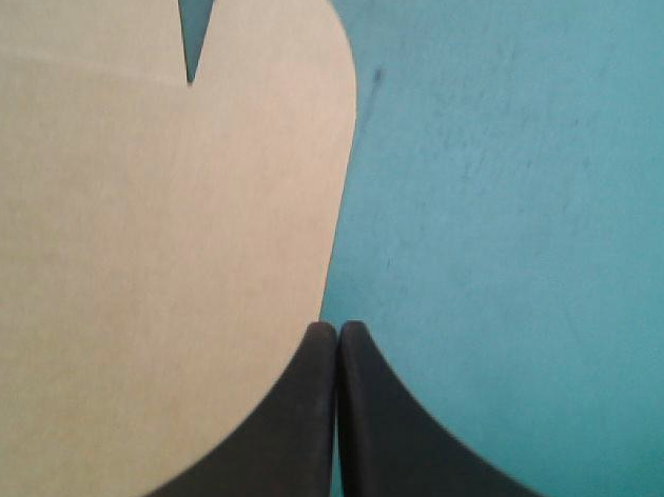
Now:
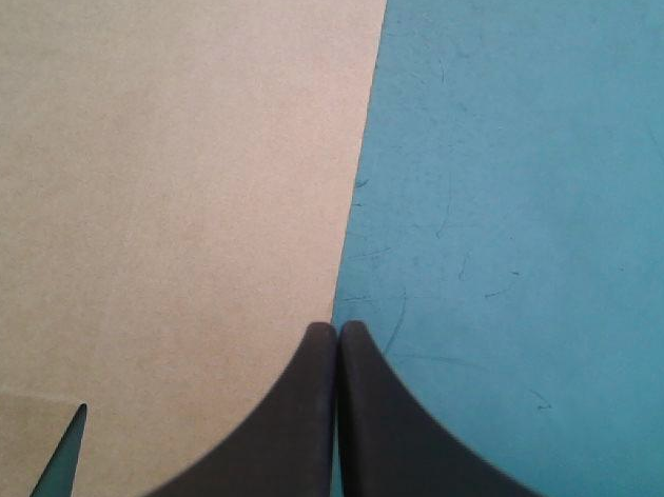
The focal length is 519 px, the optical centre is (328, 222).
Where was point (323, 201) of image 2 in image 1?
hidden
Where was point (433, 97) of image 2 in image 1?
[382, 281]
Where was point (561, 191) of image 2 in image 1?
[484, 361]
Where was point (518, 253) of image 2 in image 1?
[445, 415]
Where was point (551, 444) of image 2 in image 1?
out of view
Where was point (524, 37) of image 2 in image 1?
[461, 226]
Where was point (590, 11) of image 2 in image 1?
[519, 201]
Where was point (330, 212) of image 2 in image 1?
hidden
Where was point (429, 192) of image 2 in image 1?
hidden
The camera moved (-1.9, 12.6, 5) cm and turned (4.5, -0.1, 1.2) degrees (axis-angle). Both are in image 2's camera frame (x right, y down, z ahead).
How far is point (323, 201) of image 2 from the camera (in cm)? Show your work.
Same point in image 1: hidden, so can't triangulate
Estimated depth ≈ 25.3 cm
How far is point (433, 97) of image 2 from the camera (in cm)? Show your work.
Same point in image 1: (382, 281)
Lens distortion: small
With the camera's turn undone = (382, 281) rotated by (-4.5, 0.1, -1.2) degrees = (385, 322)
Disparity in y = 322 - 97 = 225 px
Pixels from centre = 322 - 222 = 100 px
Depth = (focal length × move down - pixels from centre × move ahead) / disparity = (519 × 12.6 - 100 × 5) / 225 = (6539.4 - 500) / 225 = 6039.4 / 225 = 26.8 cm
